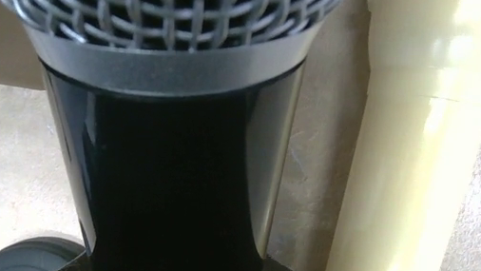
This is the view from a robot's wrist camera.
i need the depth for the cream microphone
A: 11 centimeters B: 16 centimeters
Answer:
A
Tell me the sideways distance I'd have to cover to line up with the cream microphone.
A: 8 centimeters to the left B: 8 centimeters to the right
Answer:
B
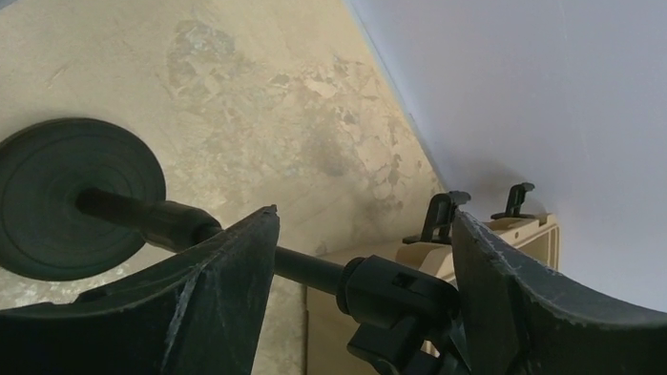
i need the depth for the black shock-mount stand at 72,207
A: 9 centimeters B: 27 centimeters C: 16 centimeters
Answer:
B
Tell me the sideways distance I'd have to cover to line up with the black shock-mount stand.
A: 20 centimeters to the left B: 20 centimeters to the right
Answer:
A
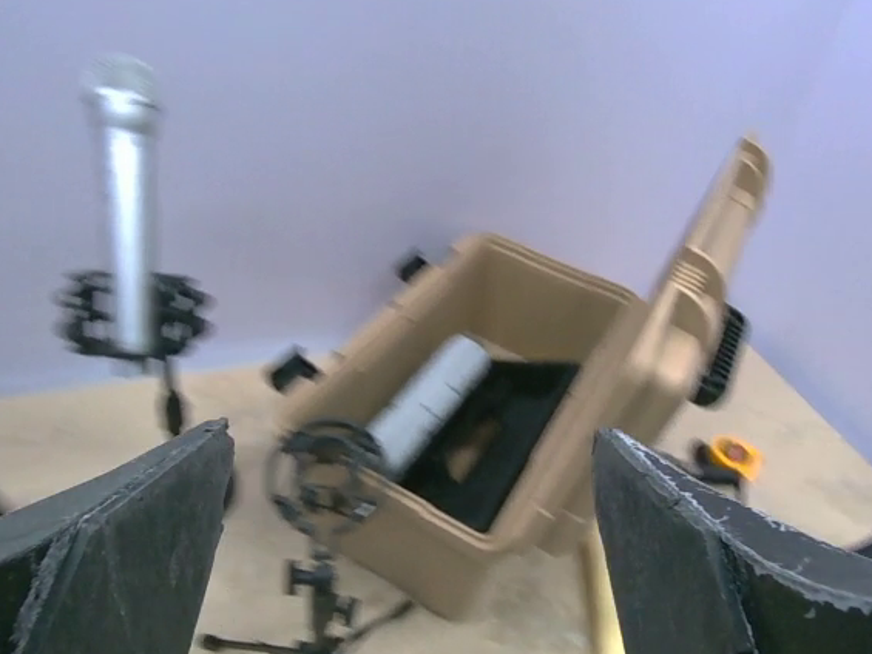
i need the depth for the stand at 181,326
A: 51 centimeters B: 32 centimeters
Answer:
A
Tell me the sideways distance I'd have to cover to line up with the stand at 181,326.
A: 20 centimeters to the left B: 20 centimeters to the right
Answer:
A
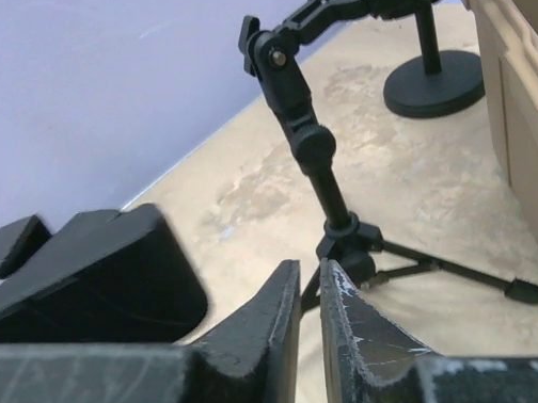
i need the depth for the small tripod at 353,239
A: 18 centimeters B: 11 centimeters C: 29 centimeters
Answer:
C
Tell me the sideways distance I'd have to cover to line up with the small tripod at 353,239.
A: 3 centimeters to the right B: 3 centimeters to the left
Answer:
A
